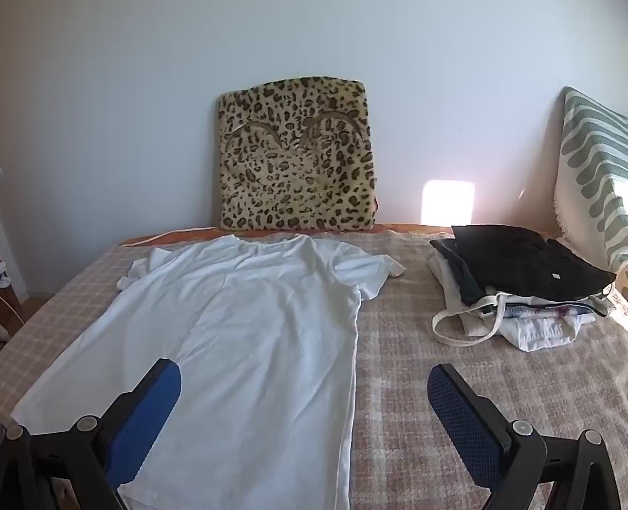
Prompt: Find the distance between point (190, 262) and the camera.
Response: About 53.6 centimeters.

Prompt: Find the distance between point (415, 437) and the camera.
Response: About 19.7 centimeters.

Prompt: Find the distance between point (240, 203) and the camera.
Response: About 68.8 centimeters.

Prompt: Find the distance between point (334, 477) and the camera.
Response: About 17.4 centimeters.

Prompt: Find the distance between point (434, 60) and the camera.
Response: About 60.3 centimeters.

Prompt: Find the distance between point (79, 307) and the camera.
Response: About 41.9 centimeters.

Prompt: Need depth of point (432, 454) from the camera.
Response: About 18.0 centimeters.

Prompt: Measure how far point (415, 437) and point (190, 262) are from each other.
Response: About 48.2 centimeters.

